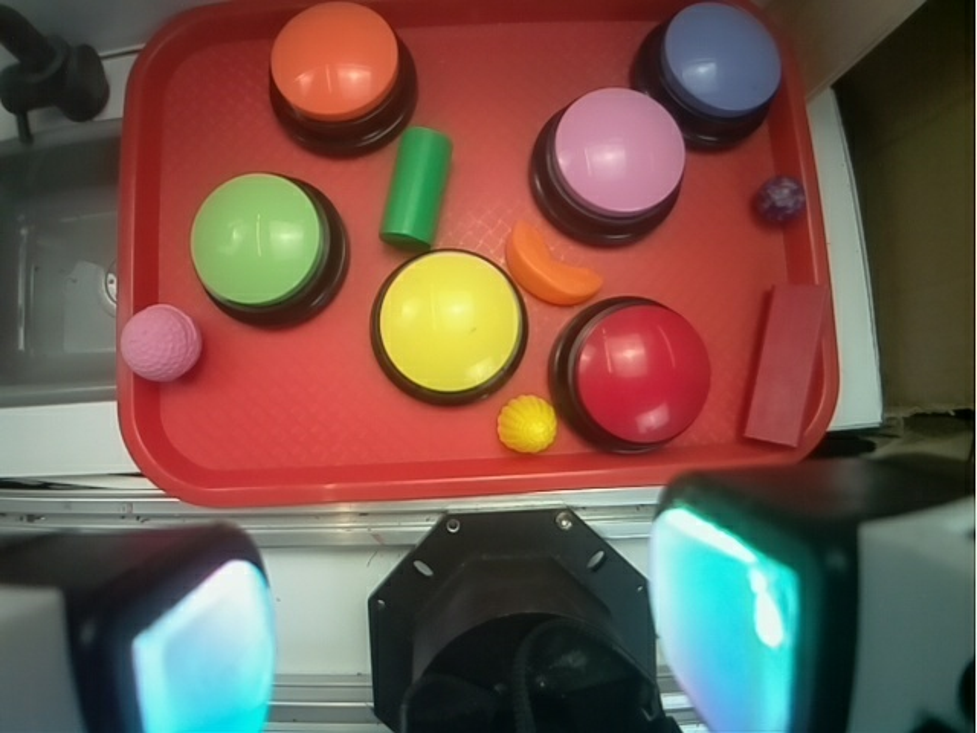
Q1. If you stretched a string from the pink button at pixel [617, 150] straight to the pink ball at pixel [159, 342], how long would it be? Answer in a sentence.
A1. The distance from the pink button at pixel [617, 150] to the pink ball at pixel [159, 342] is 0.260 meters.

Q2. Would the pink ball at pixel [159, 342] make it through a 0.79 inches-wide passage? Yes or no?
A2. No

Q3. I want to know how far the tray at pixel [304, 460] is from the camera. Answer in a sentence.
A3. The estimated depth of the tray at pixel [304, 460] from the camera is 0.284 meters.

